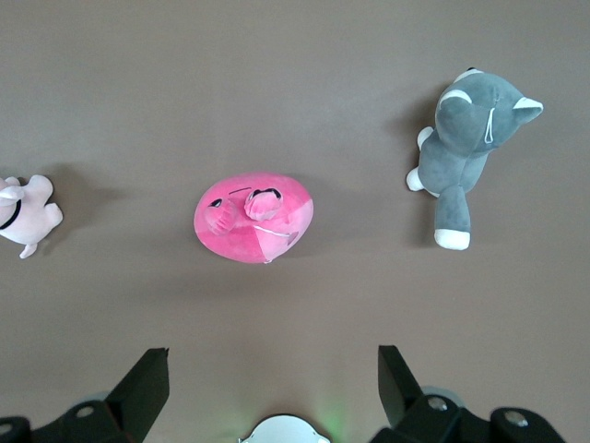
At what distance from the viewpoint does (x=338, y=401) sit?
722 mm

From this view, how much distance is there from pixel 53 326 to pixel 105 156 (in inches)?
13.99

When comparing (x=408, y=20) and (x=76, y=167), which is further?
(x=76, y=167)

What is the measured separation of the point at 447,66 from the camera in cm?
60.7

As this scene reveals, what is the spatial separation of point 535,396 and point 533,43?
67.1cm

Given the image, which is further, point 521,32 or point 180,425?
point 180,425

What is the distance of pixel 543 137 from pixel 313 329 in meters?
0.545

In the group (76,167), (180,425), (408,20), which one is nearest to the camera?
(408,20)

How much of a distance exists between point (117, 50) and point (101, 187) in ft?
0.791

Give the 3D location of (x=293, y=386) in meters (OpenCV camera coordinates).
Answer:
(-0.007, 0.329, 0.716)

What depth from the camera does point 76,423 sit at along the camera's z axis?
98 millimetres

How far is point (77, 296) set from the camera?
68.6 cm

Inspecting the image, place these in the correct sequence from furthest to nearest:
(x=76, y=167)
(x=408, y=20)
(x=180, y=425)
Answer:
1. (x=180, y=425)
2. (x=76, y=167)
3. (x=408, y=20)

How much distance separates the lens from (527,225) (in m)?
0.655

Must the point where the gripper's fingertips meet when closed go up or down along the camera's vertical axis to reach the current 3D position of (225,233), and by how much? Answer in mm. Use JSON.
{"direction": "up", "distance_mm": 46}

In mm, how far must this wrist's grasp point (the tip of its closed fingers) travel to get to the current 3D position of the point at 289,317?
541

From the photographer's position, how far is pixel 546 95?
24.13 inches

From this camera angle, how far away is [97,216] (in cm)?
65.8

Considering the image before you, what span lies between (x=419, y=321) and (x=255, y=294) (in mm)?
322

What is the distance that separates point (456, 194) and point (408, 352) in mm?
336

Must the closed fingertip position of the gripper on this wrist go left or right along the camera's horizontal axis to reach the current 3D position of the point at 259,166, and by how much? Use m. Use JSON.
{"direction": "left", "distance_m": 0.057}

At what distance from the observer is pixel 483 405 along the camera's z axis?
0.721m

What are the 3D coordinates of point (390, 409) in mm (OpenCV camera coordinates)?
(35, 69, 132)

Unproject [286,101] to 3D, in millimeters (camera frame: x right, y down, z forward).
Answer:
(-19, -210, 620)

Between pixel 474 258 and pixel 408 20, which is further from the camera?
pixel 474 258

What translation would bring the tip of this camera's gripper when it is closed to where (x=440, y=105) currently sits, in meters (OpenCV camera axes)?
(0.211, -0.224, 0.333)

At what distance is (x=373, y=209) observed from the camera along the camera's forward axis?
2.139ft
